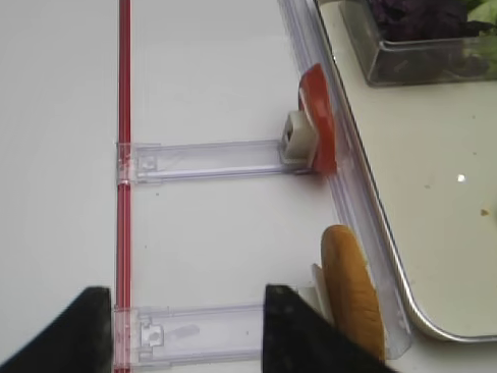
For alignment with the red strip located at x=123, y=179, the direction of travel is left.
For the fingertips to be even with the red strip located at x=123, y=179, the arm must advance 27.4 cm.
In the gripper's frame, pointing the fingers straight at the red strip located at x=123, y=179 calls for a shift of 4.7 cm to the left and 5.5 cm down.
